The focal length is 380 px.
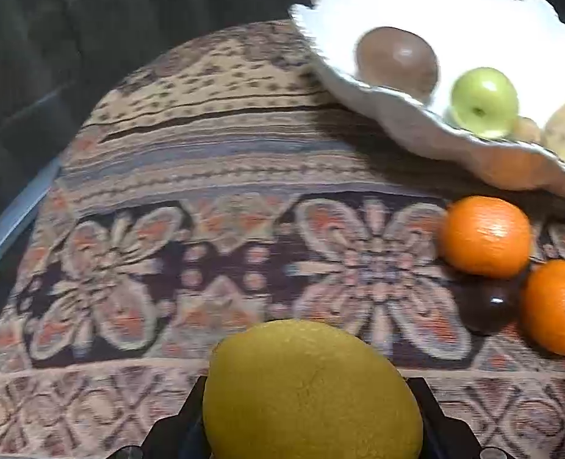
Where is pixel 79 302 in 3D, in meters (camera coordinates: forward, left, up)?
(0.187, 0.115, -0.037)

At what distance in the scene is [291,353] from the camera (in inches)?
3.30

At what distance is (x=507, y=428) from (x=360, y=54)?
229 millimetres

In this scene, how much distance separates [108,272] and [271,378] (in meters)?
0.15

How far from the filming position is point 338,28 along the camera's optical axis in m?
0.26

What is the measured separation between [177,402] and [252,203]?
11.4 centimetres

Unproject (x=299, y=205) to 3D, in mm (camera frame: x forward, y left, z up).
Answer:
(209, -9, 13)

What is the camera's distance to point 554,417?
12.3 cm

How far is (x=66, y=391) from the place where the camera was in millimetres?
156

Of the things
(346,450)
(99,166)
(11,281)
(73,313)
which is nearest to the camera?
(346,450)

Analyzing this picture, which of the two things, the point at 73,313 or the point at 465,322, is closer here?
the point at 465,322

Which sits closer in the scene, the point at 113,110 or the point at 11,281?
the point at 113,110

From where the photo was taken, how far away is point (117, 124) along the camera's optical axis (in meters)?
0.28

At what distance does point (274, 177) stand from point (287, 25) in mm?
233

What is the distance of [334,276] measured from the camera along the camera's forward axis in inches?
7.11

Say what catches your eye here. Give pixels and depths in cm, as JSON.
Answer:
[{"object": "patterned cloth", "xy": [205, 252], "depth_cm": 19.6}, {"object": "large yellow citrus fruit", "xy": [312, 425], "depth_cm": 7.0}]

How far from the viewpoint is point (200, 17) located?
427 millimetres

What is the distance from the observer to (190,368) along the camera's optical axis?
6.25 inches
